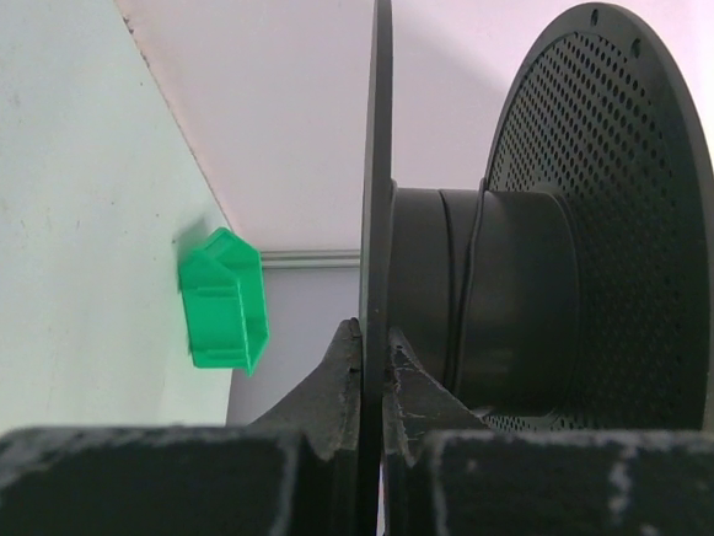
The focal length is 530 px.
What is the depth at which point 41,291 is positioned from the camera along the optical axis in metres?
0.425

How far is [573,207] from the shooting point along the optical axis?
15.8cm

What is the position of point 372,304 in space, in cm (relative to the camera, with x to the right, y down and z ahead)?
(0.3, 0.7, 10.5)

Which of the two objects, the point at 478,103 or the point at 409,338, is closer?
the point at 409,338

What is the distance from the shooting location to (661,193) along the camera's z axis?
11.4 centimetres

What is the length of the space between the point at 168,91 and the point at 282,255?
1.377 feet

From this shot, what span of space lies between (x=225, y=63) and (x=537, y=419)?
602mm

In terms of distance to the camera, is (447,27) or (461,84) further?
(461,84)

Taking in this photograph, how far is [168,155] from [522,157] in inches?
22.33

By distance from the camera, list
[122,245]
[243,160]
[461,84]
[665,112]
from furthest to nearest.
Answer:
[243,160] → [461,84] → [122,245] → [665,112]

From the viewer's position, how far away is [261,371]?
0.958 metres

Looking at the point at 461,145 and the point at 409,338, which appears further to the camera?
the point at 461,145

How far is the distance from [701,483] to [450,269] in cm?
13.0

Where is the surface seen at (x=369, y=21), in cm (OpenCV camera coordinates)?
(1.5, -27.7, 59.5)

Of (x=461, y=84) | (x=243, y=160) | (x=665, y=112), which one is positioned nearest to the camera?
(x=665, y=112)

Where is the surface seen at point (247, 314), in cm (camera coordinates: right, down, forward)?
(-16.4, 7.0, 80.7)

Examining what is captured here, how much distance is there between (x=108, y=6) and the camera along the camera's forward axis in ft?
1.769

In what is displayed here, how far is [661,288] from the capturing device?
0.113 metres

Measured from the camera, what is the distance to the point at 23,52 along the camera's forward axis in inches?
16.24

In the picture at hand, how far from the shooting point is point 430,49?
2.058 feet

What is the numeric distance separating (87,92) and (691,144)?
522 millimetres

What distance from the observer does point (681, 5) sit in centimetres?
56.9

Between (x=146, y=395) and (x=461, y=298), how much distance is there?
20.80 inches
